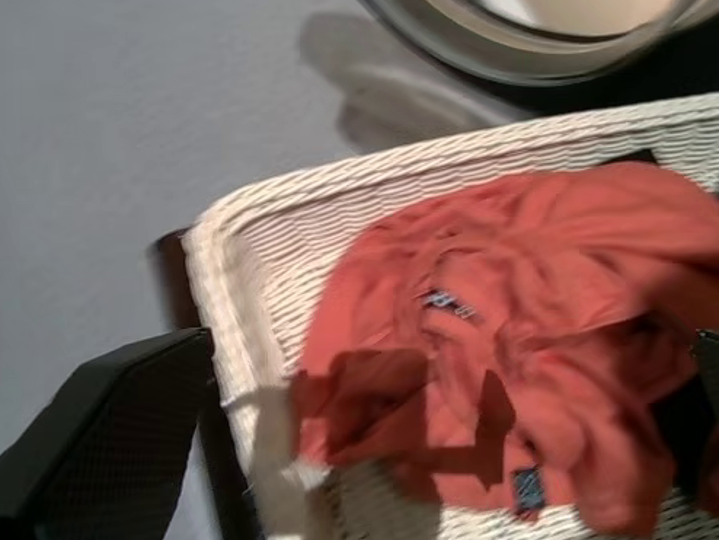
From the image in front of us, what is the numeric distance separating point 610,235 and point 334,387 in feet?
0.457

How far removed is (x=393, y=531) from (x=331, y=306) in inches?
4.05

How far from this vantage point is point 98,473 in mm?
74

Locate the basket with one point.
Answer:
(408, 179)

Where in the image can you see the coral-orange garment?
[553,316]

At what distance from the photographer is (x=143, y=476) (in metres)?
0.084

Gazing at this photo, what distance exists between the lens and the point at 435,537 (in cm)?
24.3

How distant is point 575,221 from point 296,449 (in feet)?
0.519

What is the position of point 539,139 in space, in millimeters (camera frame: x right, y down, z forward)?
(86, -62, 269)

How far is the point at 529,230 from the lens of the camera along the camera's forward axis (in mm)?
259

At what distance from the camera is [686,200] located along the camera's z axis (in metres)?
0.259

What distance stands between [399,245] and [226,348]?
92 mm

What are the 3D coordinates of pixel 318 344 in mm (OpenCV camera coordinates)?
(-18, 33, 251)

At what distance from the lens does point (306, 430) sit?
0.770 ft

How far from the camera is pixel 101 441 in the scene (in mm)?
74

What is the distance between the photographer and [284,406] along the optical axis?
0.768ft
